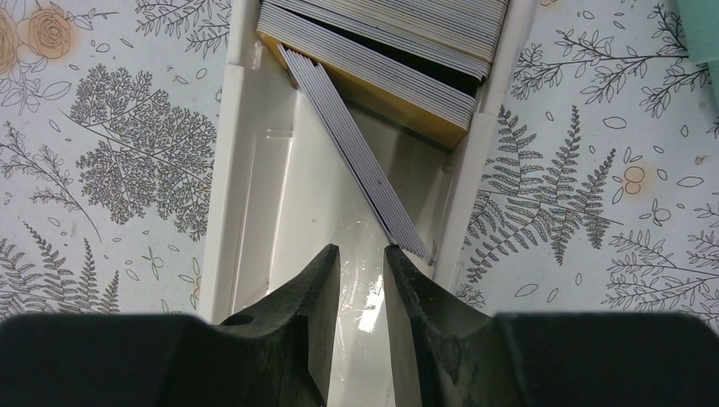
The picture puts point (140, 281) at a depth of 23 cm.
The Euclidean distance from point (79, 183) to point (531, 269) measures 26 cm.
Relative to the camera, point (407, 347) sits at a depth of 7 cm.
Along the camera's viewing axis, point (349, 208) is 19 cm out.
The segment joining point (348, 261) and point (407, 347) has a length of 13 cm.
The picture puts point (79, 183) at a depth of 22 cm.
